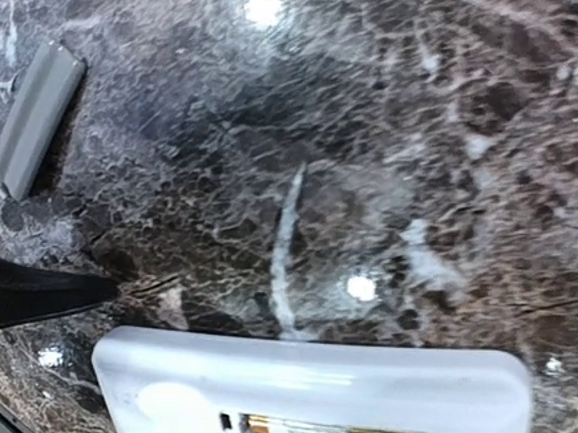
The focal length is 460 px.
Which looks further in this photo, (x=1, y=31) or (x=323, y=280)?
(x=1, y=31)

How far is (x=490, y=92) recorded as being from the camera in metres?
0.090

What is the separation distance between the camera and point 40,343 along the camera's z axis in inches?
6.90

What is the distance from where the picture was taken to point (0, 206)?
164 millimetres

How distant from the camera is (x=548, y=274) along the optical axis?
93 mm

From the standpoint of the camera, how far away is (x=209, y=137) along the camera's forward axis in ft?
0.389

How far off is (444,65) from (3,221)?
17.3 cm

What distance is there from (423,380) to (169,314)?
8.2 centimetres

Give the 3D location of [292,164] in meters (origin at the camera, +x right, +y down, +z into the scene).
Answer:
(0.001, -0.013, 0.111)

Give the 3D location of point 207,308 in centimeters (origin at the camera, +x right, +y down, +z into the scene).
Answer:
(-2.4, 2.7, 13.2)

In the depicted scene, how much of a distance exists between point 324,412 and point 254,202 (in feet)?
0.182

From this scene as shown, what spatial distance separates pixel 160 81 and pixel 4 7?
0.291 feet

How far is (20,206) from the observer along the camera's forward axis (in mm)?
158

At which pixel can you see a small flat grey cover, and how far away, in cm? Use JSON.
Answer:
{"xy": [37, 117], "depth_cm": 13.5}

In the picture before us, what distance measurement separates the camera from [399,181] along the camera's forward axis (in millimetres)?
102

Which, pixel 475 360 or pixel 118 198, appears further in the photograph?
pixel 118 198

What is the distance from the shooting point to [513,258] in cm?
9.5

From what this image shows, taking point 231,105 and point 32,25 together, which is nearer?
point 231,105
